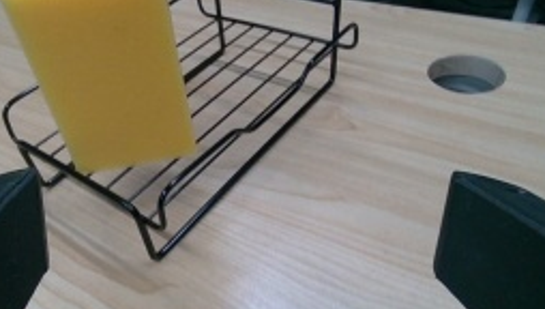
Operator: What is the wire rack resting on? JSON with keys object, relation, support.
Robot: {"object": "wire rack", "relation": "on", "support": "tabletop"}
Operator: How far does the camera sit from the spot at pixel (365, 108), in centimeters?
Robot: Estimated at 34.0 cm.
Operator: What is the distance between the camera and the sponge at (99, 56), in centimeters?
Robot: The sponge at (99, 56) sits about 20.9 cm away.
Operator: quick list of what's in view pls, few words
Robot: yellow block, black wire rack, wood-look tabletop, round hole, dark gripper fingers
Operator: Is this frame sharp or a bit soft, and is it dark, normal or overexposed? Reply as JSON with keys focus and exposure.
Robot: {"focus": "a bit soft", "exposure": "normal"}
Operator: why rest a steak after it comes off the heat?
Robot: Resting lets the juices settle, so less runs out when you cut it.
